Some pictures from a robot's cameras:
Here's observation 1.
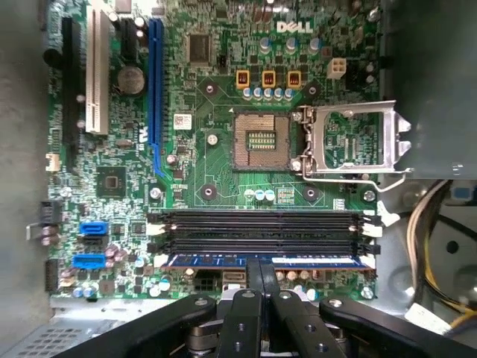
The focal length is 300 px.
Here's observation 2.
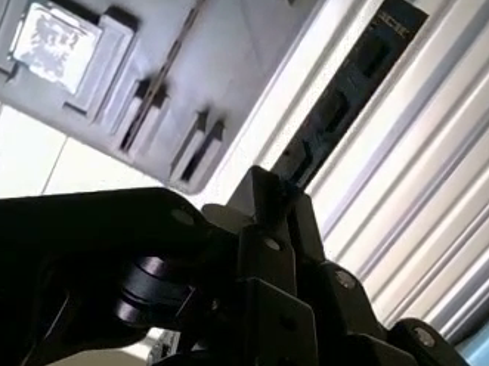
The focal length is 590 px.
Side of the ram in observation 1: right.
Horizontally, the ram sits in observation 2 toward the right.
